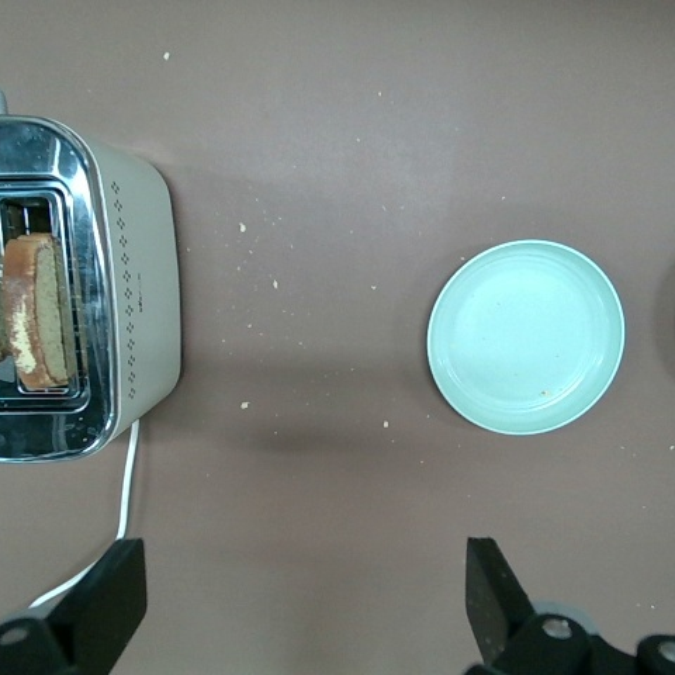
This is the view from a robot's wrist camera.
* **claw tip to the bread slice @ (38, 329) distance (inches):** 10
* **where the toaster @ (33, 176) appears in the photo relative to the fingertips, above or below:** above
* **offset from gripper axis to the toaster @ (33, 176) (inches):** left: 8, up: 6
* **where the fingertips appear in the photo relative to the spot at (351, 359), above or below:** below
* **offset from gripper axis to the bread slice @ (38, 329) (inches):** left: 7, up: 2
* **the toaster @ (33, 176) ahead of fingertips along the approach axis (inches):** 8
